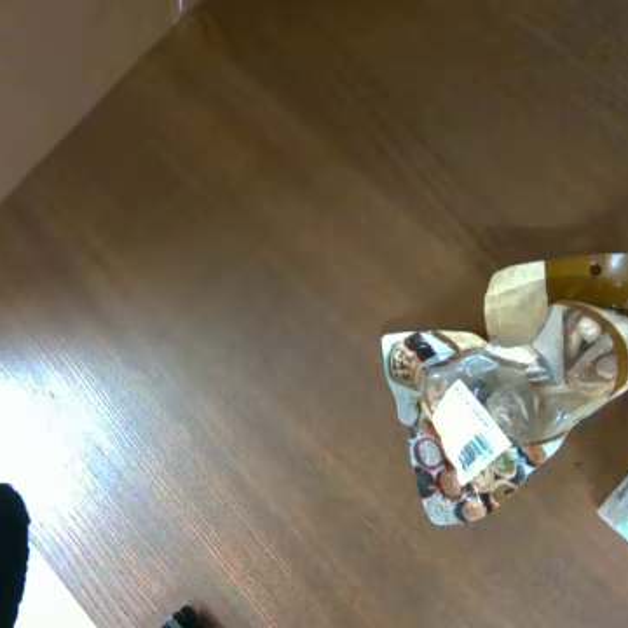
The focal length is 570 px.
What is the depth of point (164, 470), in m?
0.42
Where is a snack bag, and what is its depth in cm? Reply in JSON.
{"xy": [592, 314], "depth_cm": 35.1}
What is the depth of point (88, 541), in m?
0.42
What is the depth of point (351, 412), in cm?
40.8
